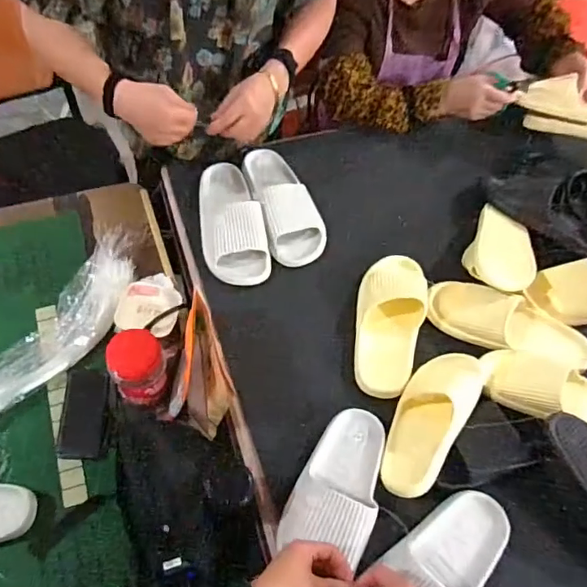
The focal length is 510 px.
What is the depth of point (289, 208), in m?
0.930
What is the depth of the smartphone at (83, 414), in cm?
88.1
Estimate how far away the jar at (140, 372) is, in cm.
85.2
